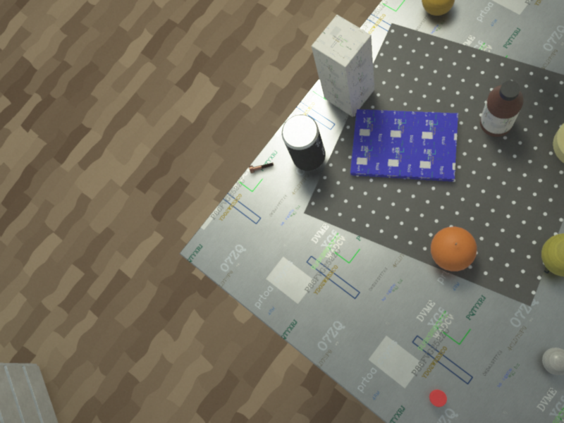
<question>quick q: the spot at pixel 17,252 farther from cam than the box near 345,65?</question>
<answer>Yes</answer>
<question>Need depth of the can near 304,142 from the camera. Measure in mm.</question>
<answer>Its depth is about 1010mm.</answer>
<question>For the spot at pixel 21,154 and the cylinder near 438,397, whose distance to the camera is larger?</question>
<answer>the spot at pixel 21,154</answer>
